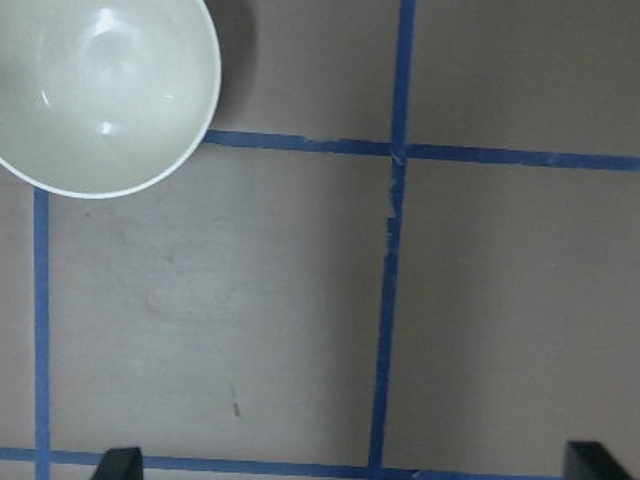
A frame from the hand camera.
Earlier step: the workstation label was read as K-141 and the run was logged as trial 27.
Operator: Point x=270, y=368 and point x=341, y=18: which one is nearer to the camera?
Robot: point x=341, y=18
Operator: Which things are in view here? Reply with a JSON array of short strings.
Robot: ["white bowl", "blue tape lines", "grey-brown surface", "dark gripper tips"]
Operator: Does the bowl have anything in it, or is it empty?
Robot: It is empty
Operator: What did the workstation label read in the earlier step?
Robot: K-141
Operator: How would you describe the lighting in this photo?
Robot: The lighting is rather dim and muted, with soft shadows on the surface.
